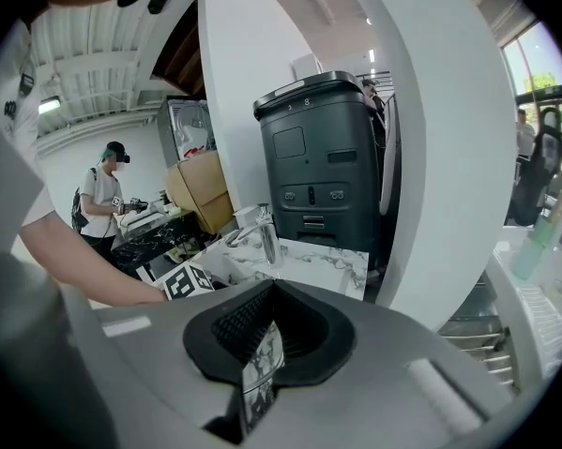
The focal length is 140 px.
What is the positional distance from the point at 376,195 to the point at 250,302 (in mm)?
681

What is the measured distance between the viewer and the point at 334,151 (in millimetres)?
499

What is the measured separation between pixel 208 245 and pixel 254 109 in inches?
34.63

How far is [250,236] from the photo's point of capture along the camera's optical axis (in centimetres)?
47.7

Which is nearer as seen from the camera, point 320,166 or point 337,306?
point 337,306

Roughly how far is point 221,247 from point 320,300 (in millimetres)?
445

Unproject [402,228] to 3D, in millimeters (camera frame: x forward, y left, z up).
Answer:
(349, -357, -17)

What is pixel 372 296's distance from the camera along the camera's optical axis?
2.156ft

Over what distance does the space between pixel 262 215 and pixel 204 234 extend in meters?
0.729

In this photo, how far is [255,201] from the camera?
90.8 cm

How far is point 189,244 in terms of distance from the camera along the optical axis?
1.196 m

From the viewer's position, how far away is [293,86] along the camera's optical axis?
390mm

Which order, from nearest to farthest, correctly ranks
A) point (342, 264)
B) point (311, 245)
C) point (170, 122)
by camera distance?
point (342, 264), point (311, 245), point (170, 122)

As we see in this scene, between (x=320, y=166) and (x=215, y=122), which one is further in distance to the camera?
(x=215, y=122)

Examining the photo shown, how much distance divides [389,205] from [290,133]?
75.3 cm

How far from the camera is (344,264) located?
31.1cm

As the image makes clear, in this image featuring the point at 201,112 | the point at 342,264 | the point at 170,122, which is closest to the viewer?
the point at 342,264

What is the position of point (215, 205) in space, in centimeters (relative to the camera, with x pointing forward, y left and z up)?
(79.5, 39.3, 10.9)

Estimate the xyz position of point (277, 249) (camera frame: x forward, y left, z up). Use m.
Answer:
(0.357, 0.009, -0.064)

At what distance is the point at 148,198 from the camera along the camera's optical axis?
89.70 inches

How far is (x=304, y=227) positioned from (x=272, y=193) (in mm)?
254

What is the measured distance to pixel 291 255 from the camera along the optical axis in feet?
1.282
